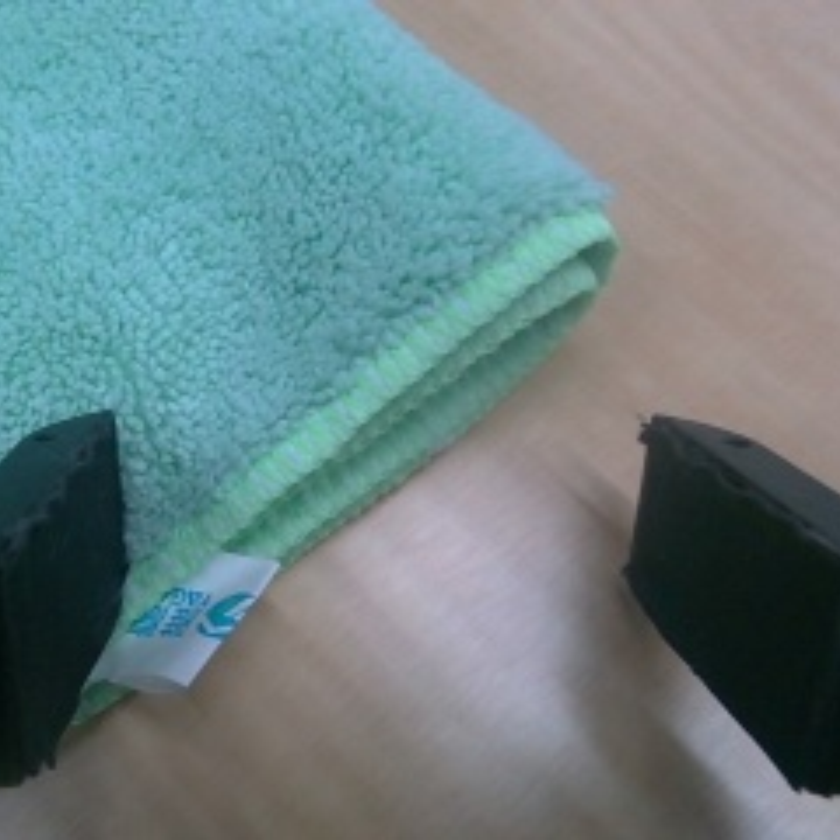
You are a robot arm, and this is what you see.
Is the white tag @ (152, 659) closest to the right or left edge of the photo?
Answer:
Left
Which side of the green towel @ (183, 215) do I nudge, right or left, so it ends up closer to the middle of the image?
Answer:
Left
